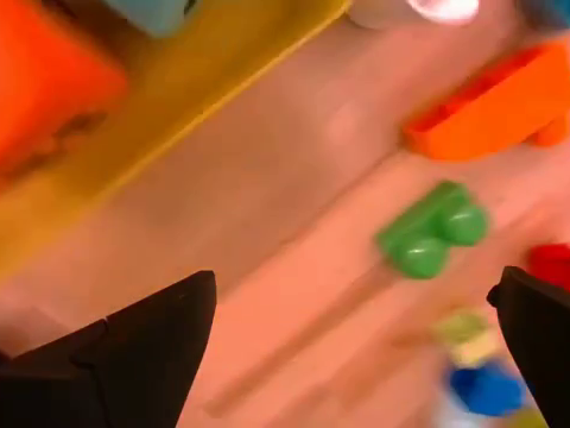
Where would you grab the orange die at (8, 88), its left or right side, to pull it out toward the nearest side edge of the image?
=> left
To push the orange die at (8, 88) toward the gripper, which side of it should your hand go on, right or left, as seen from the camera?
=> left
